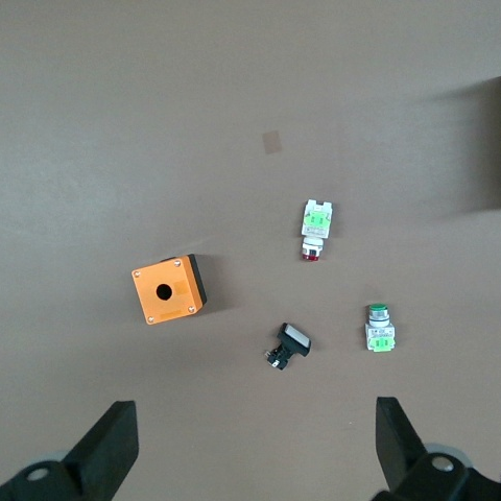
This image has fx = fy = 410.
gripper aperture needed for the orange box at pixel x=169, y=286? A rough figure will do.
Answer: Something like 0.09 m.
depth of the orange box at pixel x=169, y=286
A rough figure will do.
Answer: I'd say 0.53 m.
